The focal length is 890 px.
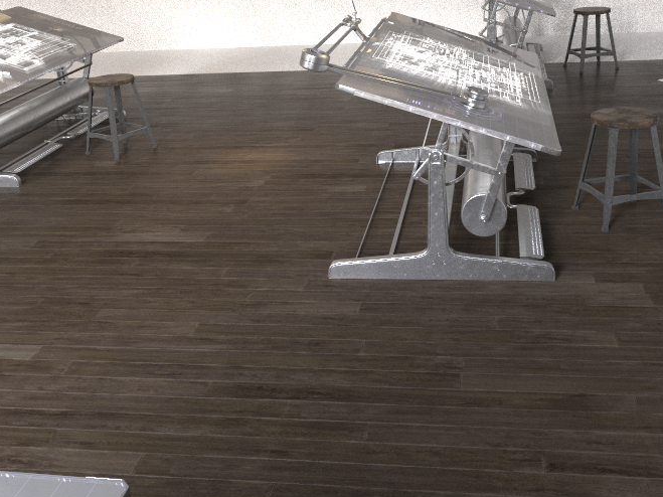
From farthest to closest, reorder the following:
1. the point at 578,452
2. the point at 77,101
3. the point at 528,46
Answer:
the point at 528,46
the point at 77,101
the point at 578,452

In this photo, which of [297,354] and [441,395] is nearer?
[441,395]

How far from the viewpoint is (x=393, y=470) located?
2676 mm

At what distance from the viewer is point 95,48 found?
6.59 m

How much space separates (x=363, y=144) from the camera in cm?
598

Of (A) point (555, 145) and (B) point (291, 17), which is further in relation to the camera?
(B) point (291, 17)

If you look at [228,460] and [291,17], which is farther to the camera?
[291,17]

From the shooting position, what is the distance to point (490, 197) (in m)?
3.77

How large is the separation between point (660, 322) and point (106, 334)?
2166 millimetres

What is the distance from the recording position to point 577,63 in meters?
8.01

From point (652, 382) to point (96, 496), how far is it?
2.16 meters

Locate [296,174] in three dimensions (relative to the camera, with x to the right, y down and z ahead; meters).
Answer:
(-0.22, -0.45, 5.44)

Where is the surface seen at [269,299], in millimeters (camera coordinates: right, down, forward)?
(-266, 215, 3825)

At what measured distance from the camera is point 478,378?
3.12 meters

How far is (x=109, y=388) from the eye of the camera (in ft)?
10.6

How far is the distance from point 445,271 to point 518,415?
107 cm

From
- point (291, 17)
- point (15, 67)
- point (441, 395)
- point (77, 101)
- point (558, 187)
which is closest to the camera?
point (441, 395)

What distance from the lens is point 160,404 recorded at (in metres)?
3.10

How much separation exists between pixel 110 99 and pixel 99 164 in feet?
1.46

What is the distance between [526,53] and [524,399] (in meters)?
2.81

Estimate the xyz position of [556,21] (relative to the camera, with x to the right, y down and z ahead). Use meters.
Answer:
(2.43, -2.44, 9.44)

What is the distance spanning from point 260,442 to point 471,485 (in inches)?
26.7

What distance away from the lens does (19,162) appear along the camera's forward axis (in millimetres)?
5814
